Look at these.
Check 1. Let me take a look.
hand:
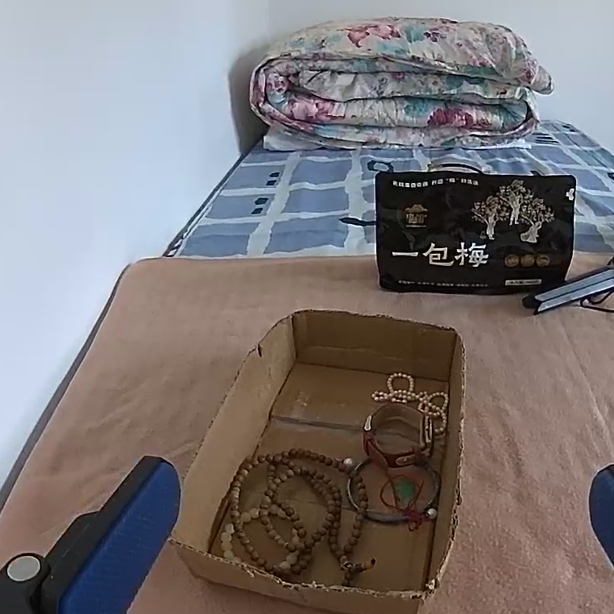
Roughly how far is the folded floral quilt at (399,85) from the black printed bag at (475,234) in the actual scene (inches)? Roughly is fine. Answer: approx 28 inches
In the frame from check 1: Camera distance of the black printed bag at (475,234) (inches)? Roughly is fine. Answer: The depth is 22 inches.
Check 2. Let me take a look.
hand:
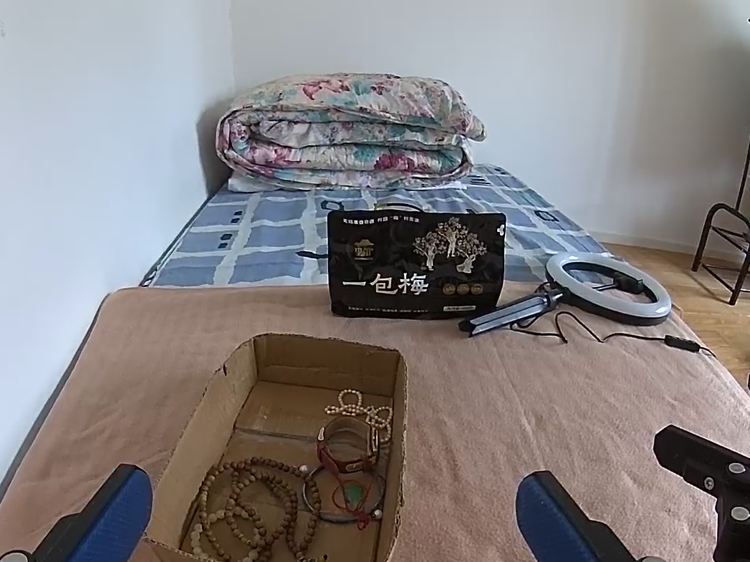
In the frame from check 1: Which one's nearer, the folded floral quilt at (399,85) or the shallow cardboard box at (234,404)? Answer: The shallow cardboard box is the nearer one.
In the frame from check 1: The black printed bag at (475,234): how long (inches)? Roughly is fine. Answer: I'd say 9 inches.
